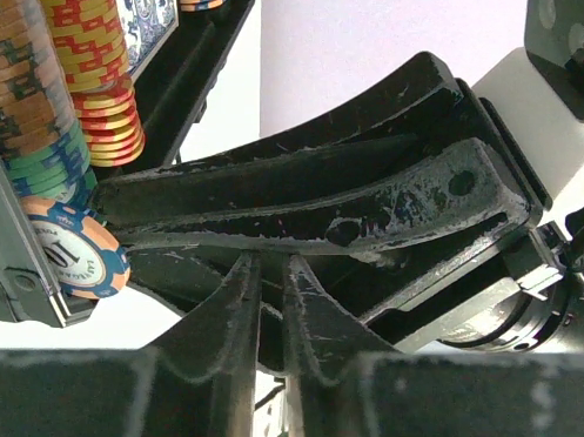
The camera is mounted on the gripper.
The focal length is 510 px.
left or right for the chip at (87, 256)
The chip at (87, 256)? left.
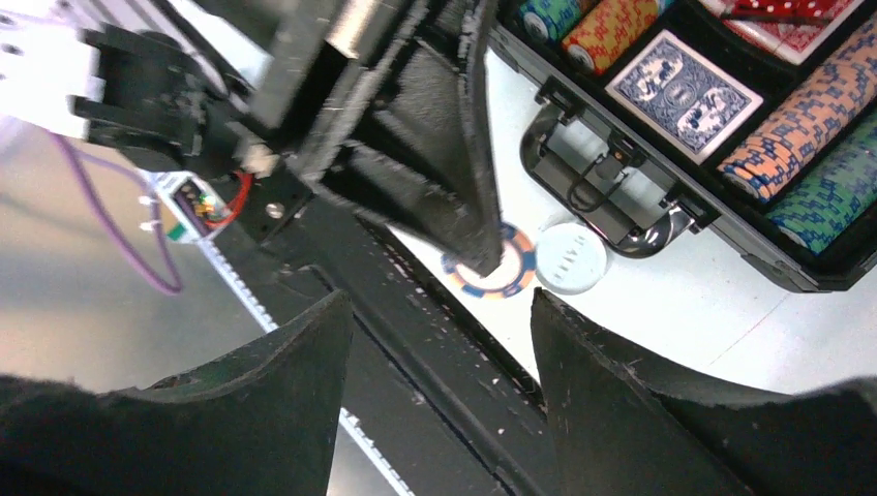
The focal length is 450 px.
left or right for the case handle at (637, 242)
The case handle at (637, 242)? right.
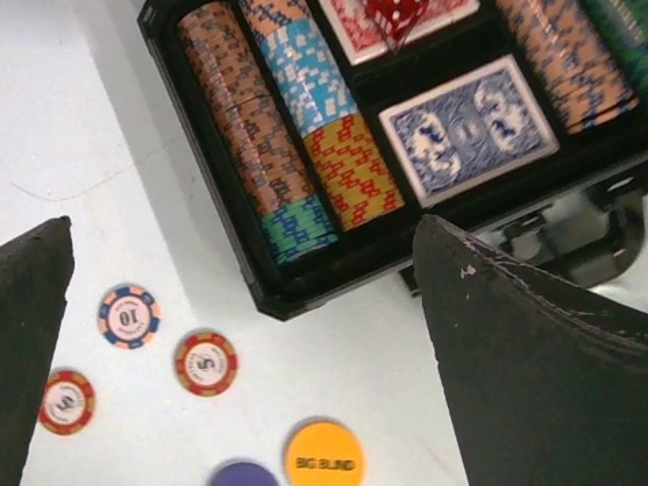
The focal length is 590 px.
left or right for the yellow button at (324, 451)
The yellow button at (324, 451)? right.
